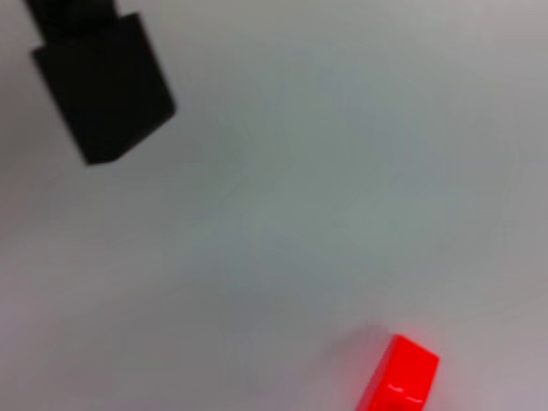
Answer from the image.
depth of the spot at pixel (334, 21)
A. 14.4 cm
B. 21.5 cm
B.

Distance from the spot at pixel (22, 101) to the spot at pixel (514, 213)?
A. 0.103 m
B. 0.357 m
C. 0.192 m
C.

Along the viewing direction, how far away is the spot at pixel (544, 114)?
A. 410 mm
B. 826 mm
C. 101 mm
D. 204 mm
D.

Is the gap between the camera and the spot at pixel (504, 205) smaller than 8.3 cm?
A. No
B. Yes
A.

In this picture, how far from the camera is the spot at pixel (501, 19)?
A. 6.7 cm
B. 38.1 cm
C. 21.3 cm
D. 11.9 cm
C.

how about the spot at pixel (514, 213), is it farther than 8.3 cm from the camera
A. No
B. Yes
B.

